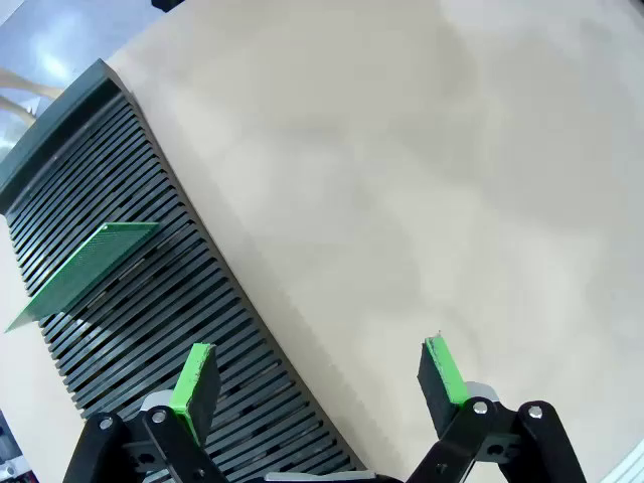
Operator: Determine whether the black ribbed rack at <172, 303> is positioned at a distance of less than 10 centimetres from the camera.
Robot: No
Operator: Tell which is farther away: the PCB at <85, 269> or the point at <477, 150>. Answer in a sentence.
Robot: The more distant is the point at <477, 150>.
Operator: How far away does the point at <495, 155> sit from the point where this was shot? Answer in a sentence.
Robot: The point at <495, 155> sits about 24.6 centimetres away.
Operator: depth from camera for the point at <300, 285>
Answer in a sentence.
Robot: I'd say 25.0 centimetres.
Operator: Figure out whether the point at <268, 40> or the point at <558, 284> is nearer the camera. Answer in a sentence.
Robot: The closer one is the point at <558, 284>.
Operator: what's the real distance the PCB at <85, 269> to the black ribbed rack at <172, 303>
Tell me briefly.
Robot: Close to 6.7 centimetres.
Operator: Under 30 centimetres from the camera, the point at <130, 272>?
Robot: Yes
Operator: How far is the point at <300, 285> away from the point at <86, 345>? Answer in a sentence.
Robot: My estimate is 18.0 centimetres.
